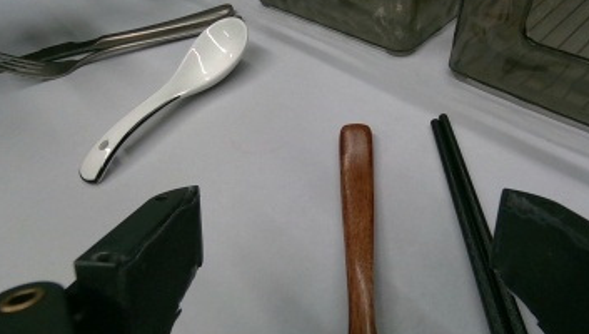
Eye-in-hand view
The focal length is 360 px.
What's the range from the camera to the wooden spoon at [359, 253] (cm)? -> 13.2
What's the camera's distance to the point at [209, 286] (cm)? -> 14.2
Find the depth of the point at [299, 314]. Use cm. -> 12.7
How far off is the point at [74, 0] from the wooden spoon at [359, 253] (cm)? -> 40.5
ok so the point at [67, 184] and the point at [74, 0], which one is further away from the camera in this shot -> point at [74, 0]
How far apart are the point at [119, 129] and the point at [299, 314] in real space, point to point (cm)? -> 14.2
